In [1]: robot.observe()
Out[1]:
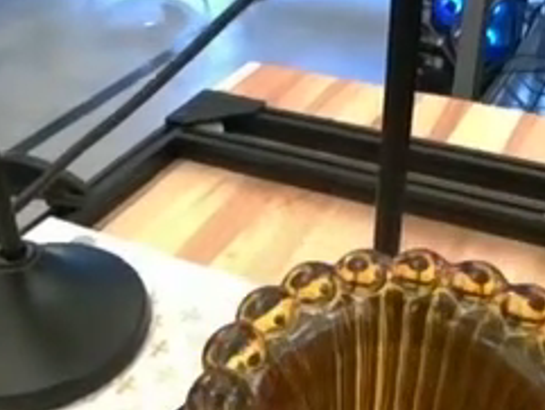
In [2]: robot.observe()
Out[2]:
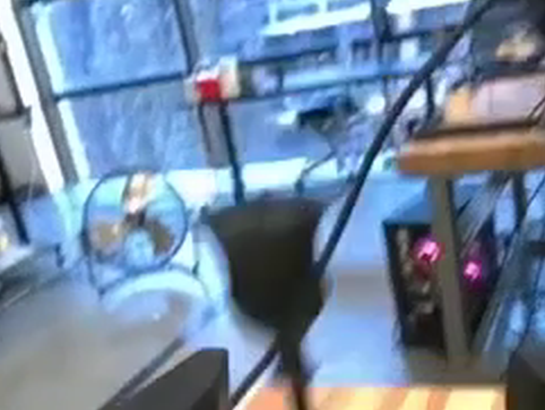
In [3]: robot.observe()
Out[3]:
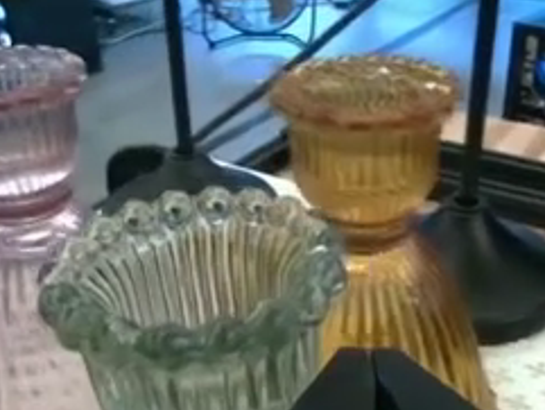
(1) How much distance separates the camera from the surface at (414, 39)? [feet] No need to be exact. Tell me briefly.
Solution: Estimated at 13 feet.
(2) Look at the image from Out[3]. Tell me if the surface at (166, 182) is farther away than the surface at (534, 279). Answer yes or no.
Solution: yes
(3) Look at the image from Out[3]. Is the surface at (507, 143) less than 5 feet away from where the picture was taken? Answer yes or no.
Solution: yes
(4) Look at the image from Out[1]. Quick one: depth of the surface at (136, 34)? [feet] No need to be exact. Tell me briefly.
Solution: Maybe 11 feet.
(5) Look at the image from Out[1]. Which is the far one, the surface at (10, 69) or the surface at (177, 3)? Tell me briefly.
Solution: It would be the surface at (177, 3).
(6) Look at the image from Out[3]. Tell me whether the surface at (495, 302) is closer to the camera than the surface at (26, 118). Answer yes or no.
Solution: no
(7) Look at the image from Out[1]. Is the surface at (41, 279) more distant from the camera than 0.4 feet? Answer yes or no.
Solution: yes
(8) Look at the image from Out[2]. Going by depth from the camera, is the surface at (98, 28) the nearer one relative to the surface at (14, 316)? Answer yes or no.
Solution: no
